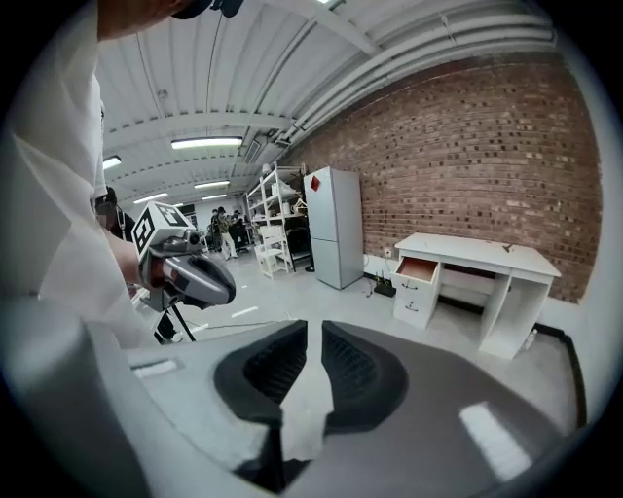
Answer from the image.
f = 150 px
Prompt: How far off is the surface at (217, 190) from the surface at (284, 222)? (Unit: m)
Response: 4.070 meters.

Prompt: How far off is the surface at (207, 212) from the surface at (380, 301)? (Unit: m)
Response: 6.072 meters.

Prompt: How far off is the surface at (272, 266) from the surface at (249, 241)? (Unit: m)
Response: 2.535 meters.

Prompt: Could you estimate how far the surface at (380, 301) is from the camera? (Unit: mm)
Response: 1602 millimeters.

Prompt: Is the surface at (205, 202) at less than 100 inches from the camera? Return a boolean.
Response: False

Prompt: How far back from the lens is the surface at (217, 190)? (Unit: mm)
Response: 4796 millimeters.

